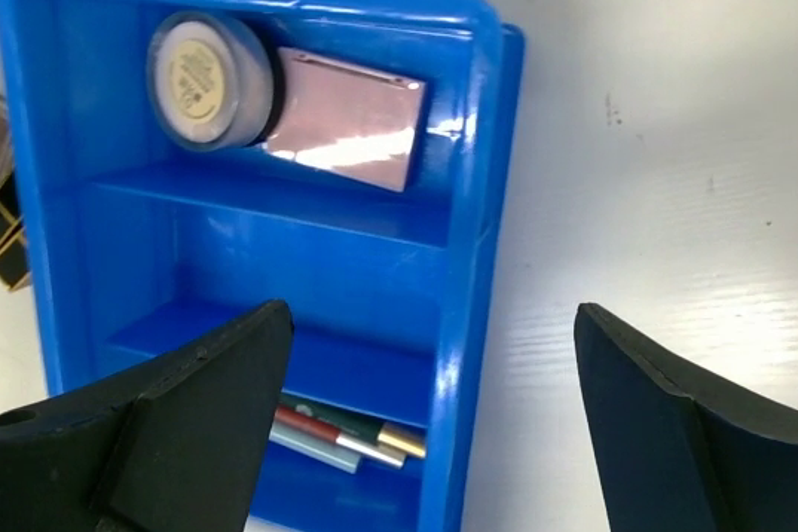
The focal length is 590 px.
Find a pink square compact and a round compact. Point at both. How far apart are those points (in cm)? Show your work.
Pink square compact: at (344, 118), depth: about 26.8 cm
Round compact: at (207, 78), depth: about 25.5 cm
Offset in the image plane: about 6.0 cm
Depth offset = 26.8 - 25.5 = 1.3 cm
Total distance = sqrt(offset in the image plane^2 + depth offset^2) = sqrt(6.0^2 + 1.3^2) = 6.1 cm
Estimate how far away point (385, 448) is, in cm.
31.9
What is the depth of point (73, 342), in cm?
27.9
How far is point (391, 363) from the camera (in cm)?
29.7
